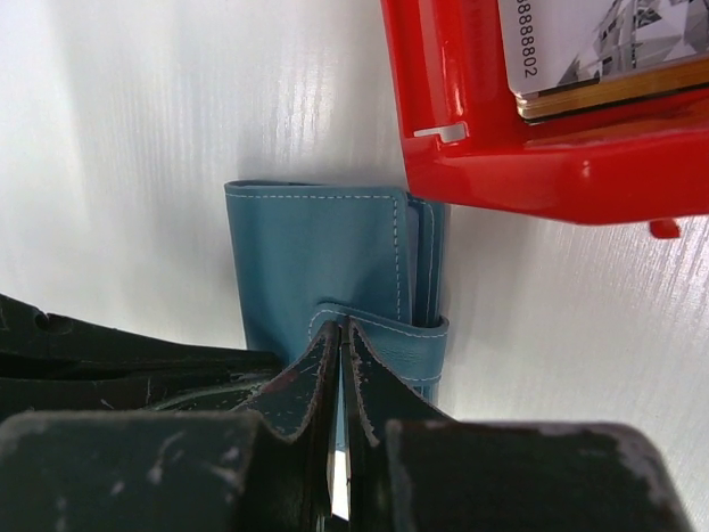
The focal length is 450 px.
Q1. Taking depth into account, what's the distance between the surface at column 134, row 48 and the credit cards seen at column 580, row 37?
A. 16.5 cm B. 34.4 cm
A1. A

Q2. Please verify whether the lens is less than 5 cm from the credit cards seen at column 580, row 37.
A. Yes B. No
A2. B

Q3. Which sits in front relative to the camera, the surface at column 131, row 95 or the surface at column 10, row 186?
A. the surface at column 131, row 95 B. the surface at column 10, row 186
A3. A

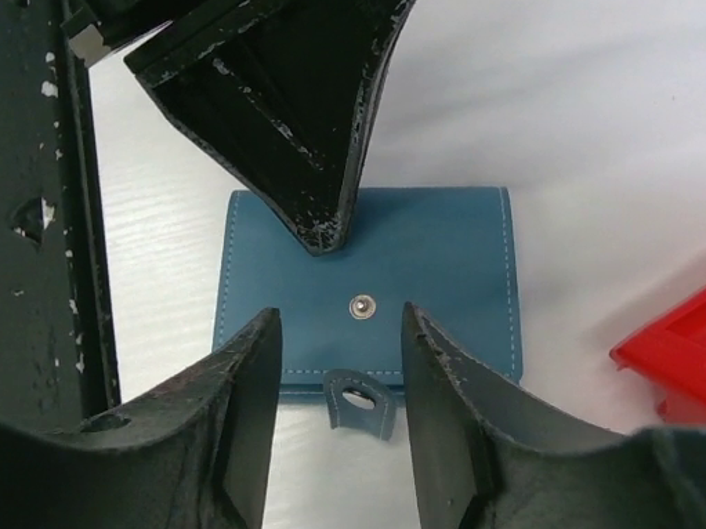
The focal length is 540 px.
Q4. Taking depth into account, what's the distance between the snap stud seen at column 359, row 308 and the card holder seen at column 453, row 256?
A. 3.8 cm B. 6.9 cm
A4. A

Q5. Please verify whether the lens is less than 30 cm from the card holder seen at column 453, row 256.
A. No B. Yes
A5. B

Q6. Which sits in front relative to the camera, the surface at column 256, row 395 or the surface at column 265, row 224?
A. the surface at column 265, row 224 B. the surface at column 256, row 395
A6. B

